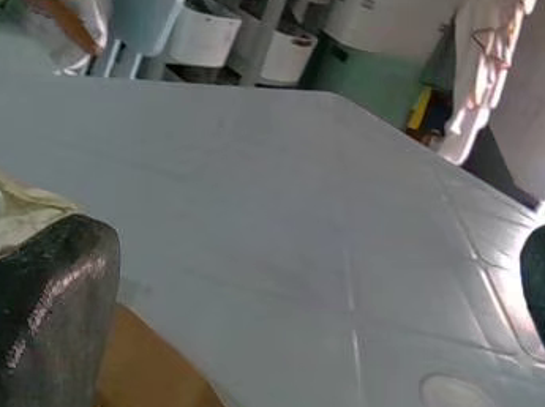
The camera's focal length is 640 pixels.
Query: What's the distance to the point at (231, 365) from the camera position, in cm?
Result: It's about 27.6 cm away.
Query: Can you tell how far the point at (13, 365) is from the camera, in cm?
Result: About 6.3 cm.
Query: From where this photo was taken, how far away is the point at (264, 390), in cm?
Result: It's about 27.1 cm away.
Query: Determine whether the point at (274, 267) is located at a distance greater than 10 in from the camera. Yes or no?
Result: yes
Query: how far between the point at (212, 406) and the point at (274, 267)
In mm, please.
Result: Straight line: 146 mm.
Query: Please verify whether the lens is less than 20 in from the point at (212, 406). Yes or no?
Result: yes
